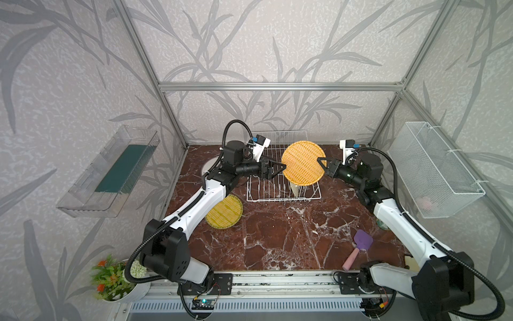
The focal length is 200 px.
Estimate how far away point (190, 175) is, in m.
1.09
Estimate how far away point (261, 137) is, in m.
0.69
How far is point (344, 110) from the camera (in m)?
1.11
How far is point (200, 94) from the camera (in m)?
1.01
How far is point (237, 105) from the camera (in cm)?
107.2
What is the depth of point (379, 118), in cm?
114.2
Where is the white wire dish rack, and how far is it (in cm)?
(280, 190), 102.8 cm
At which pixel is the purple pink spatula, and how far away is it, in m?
(362, 240), 0.856 m
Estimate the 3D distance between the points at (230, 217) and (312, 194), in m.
0.40
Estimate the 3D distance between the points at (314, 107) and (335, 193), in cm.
47.8
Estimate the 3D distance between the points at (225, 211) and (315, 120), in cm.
71.3
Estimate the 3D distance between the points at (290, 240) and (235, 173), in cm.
43.3
